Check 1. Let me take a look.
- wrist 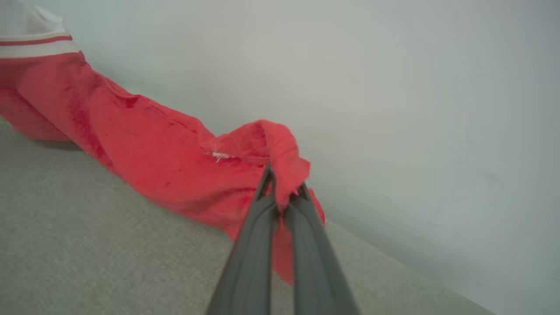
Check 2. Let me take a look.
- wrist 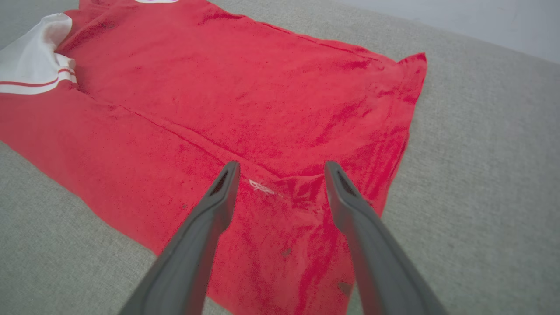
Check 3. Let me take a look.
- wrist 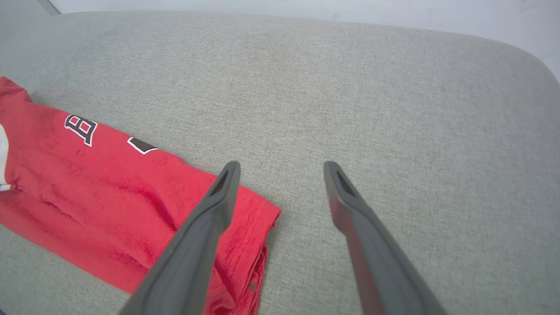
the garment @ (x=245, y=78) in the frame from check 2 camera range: 0.204 m.
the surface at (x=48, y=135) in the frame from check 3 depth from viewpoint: 0.263 m.
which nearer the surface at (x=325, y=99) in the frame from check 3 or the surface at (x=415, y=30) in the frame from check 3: The surface at (x=325, y=99) in the frame from check 3.
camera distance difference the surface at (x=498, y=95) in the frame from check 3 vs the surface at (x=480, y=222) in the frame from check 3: 0.063 m.
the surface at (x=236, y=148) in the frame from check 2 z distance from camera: 0.167 m.
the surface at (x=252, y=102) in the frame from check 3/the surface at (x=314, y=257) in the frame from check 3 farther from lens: The surface at (x=252, y=102) in the frame from check 3.
